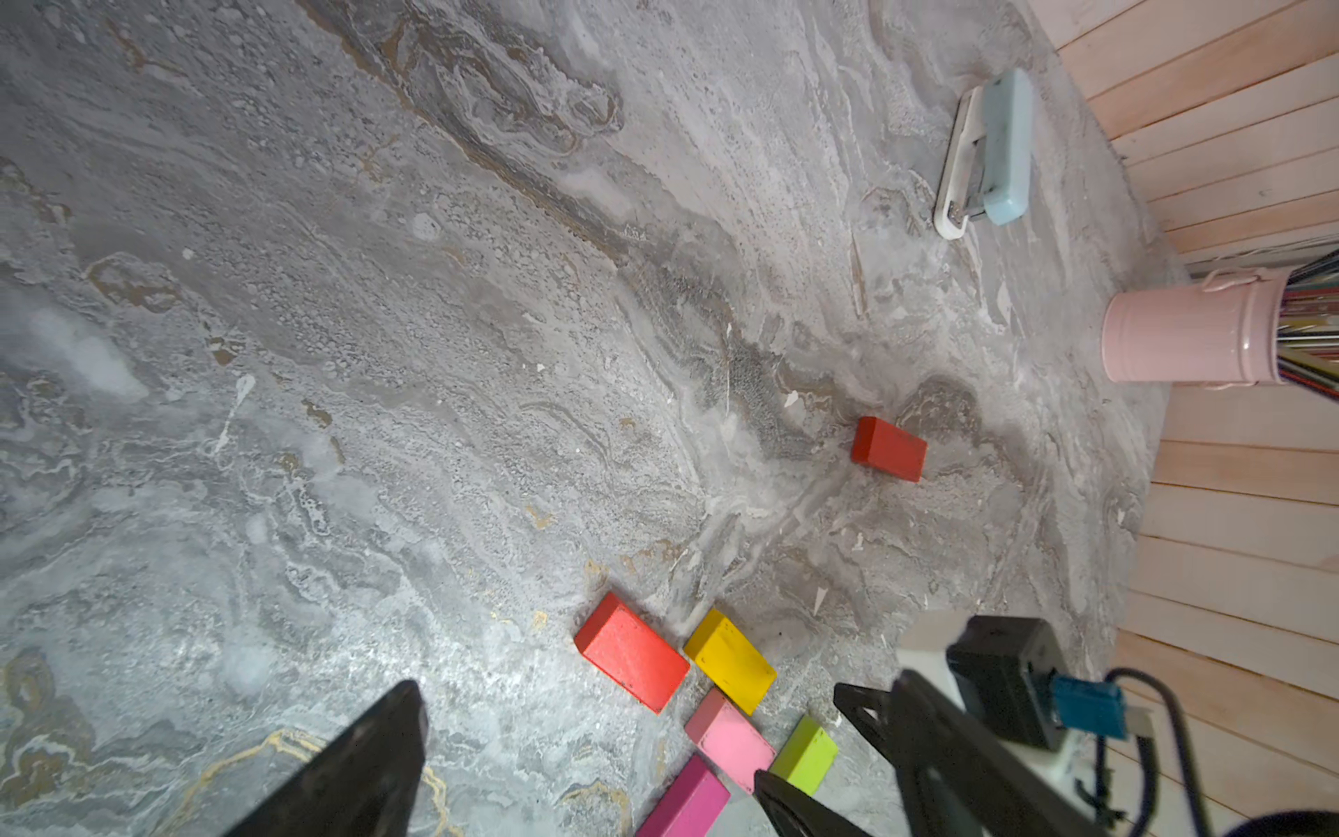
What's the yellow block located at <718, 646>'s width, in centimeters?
Approximately 2.9 centimeters.
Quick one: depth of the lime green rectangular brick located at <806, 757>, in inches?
Somewhere near 11.9 inches.
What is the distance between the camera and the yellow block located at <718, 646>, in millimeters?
That's 265 millimeters.
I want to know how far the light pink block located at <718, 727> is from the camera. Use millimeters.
It's about 269 millimeters away.
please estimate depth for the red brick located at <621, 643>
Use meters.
I'd say 0.234 meters.
